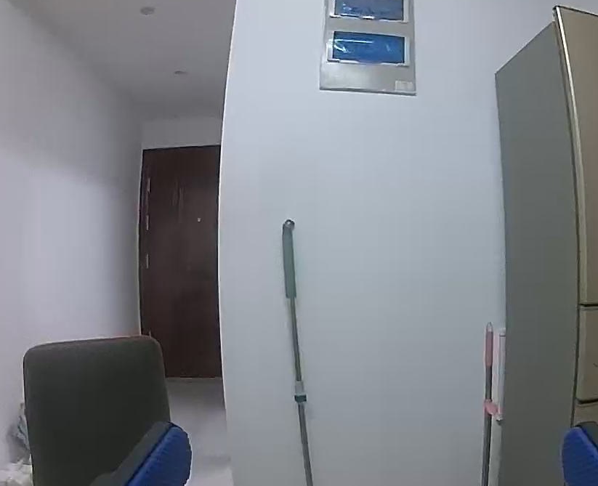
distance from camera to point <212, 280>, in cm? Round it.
approx. 400 centimetres
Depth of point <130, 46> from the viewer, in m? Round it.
approx. 2.62 metres
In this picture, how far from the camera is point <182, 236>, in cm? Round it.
approx. 405 centimetres
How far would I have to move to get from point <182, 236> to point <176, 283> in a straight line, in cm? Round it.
approx. 43 centimetres
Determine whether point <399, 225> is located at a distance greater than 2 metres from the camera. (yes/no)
no
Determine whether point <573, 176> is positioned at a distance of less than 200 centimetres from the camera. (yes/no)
yes
